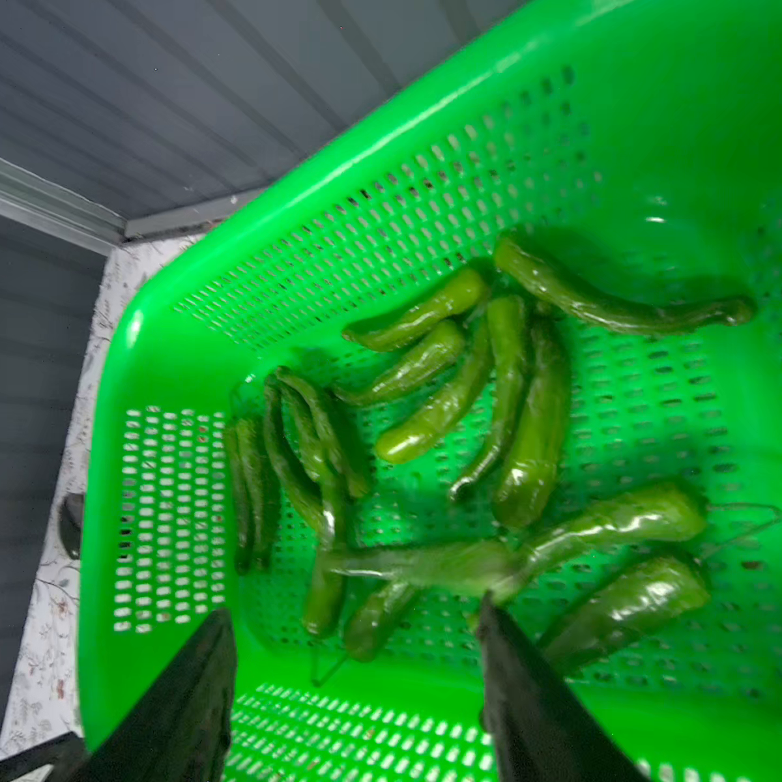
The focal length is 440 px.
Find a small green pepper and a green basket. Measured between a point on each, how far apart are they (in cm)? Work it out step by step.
Small green pepper: at (410, 438), depth ~ 22.5 cm
Green basket: at (771, 150), depth ~ 14.1 cm
Gap across the image ~ 14.4 cm
Depth gap = 22.5 - 14.1 = 8.4 cm
Total distance = sqrt(gap across the image**2 + depth gap**2) = sqrt(14.4**2 + 8.4**2) = 16.7 cm
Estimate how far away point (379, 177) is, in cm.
18.7
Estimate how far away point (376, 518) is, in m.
0.256
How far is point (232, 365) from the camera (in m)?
0.336
